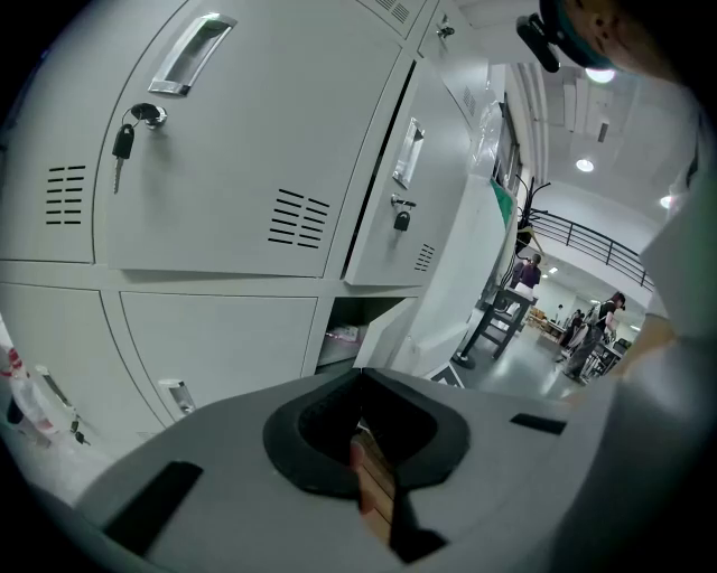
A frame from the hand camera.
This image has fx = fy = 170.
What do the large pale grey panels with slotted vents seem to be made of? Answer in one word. Metal
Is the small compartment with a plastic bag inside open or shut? It is open.
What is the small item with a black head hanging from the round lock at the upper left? It is a key.
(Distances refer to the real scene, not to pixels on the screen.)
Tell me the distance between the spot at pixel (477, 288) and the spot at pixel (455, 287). Around 0.301 m.
